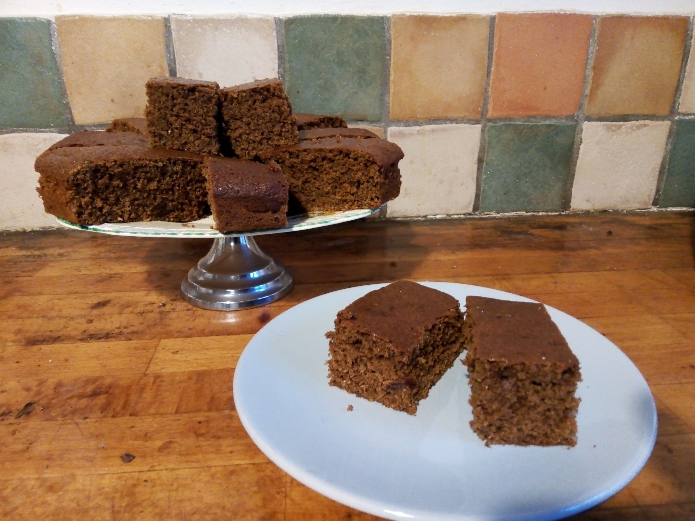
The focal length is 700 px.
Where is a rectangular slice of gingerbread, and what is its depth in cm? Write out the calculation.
Pixel: (121, 184)
Opposite edges: (39, 180), (205, 189)
Size in pixels = sqrt((205 - 39)^2 + (189 - 180)^2) = 166 px
Real size ≈ 14.1 cm
Distance = focal length * real size / size in pixels = 700 * 14.1 / 166 = 59.5 cm
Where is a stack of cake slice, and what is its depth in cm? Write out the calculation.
Pixel: (218, 160)
Opposite edges: (37, 166), (401, 155)
Size in pixels = sqrt((401 - 37)^2 + (166 - 155)^2) = 364 px
Real size ≈ 32.1 cm
Distance = focal length * real size / size in pixels = 700 * 32.1 / 364 = 61.7 cm
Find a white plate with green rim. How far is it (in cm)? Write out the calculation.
Pixel: (209, 225)
Opposite edges: (59, 222), (376, 211)
Size in pixels = sqrt((376 - 59)^2 + (222 - 211)^2) = 317 px
Real size ≈ 25.5 cm
Distance = focal length * real size / size in pixels = 700 * 25.5 / 317 = 56.3 cm
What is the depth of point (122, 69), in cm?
73.9
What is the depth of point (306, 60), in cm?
75.6
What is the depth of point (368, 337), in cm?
48.1
